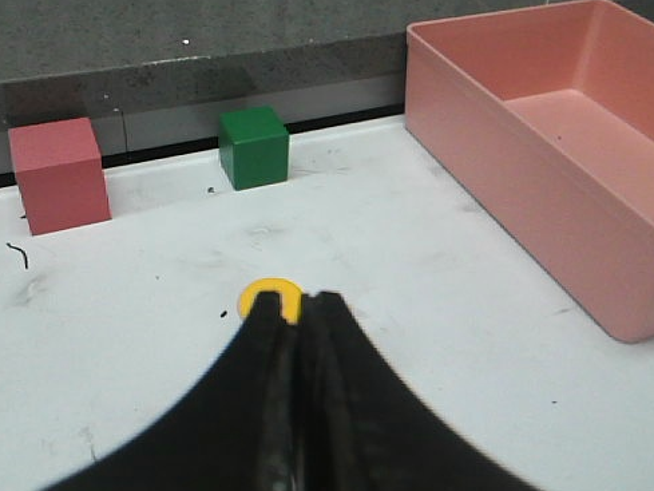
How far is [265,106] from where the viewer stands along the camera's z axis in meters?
0.59

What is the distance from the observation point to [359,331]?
0.350 feet

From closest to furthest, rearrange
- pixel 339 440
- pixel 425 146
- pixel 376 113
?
pixel 339 440 < pixel 425 146 < pixel 376 113

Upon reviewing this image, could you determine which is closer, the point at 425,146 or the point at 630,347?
the point at 630,347

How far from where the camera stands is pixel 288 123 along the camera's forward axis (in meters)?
0.62

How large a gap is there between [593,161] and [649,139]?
0.08 metres

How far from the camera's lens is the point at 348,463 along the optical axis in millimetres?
74

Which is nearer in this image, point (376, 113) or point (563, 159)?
point (563, 159)

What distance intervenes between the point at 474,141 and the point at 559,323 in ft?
0.53

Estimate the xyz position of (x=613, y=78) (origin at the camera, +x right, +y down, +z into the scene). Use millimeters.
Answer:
(297, -174, 683)

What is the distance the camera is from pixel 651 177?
60.6 centimetres

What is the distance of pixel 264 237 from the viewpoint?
20.19 inches

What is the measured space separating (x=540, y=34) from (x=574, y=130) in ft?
0.34

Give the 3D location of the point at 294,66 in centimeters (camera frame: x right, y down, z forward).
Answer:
(-2.8, -15.9, 57.3)

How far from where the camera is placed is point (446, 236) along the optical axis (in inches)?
20.76

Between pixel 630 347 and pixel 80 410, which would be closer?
pixel 80 410

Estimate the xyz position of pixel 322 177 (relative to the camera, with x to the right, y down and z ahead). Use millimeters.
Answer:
(-4, -60, 576)

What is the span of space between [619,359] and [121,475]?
44.0cm

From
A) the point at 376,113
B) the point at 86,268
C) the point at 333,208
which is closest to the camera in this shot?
the point at 86,268

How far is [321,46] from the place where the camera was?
56.9 centimetres

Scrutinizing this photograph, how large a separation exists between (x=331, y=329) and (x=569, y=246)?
0.40 meters

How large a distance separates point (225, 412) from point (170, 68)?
0.49 m

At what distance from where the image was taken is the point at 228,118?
1.798 feet
